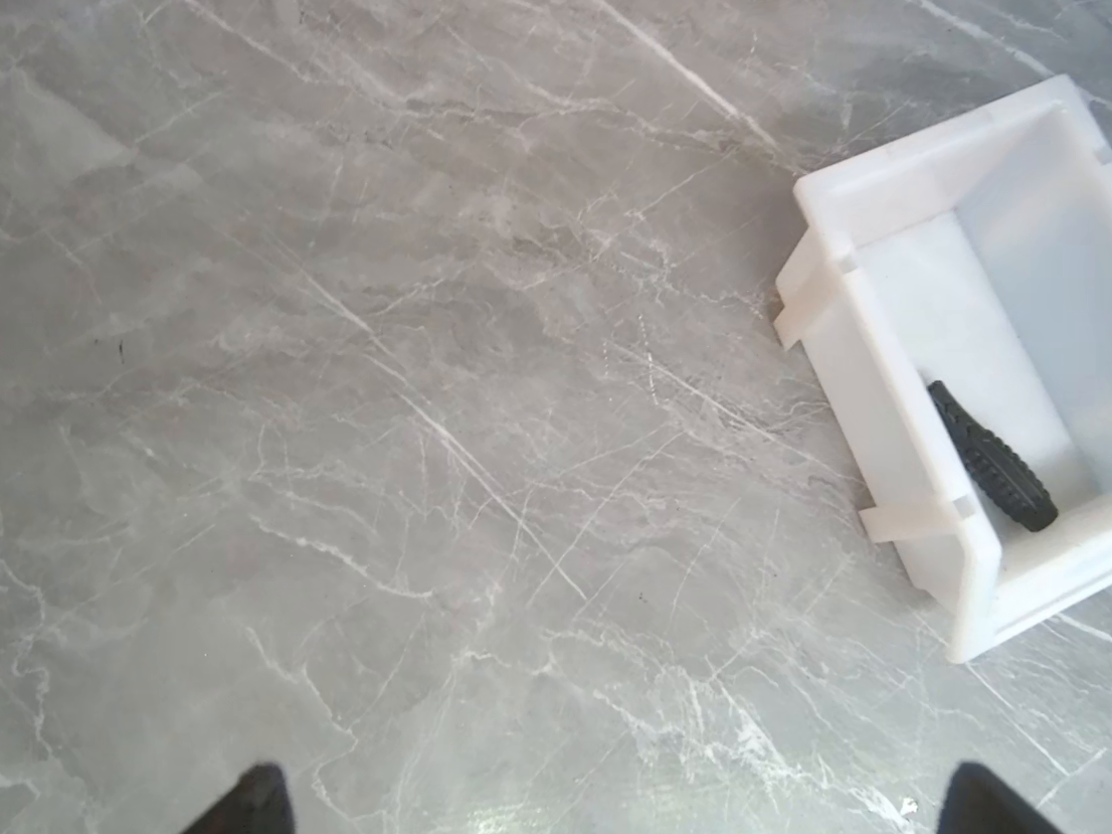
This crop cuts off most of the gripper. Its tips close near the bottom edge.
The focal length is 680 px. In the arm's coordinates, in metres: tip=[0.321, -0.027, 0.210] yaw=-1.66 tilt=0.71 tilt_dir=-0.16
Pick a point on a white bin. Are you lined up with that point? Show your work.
White bin: pixel (982, 269)
Spot straight below the gripper: (601, 663)
Gap right in the image: about 0.184 m
Gap up in the image: about 0.169 m
Image right, in the arm's axes = (cos(yaw), sin(yaw)) = (cos(-1.66), sin(-1.66)) = (-0.089, -0.996)
Image up, in the arm's axes = (-sin(yaw), cos(yaw)) = (0.996, -0.089)
Move = gap right * image right + gap up * image up = 0.184 * (-0.089, -0.996) + 0.169 * (0.996, -0.089) = (0.152, -0.198) m
Goal = tip + move = (0.321, -0.027) + (0.152, -0.198) = (0.473, -0.225) m
Length of the move = sqrt(0.152^2 + (-0.198)^2) = 0.250 m
Lined up (within 0.02 m)? 0.250 >= 0.02, so no
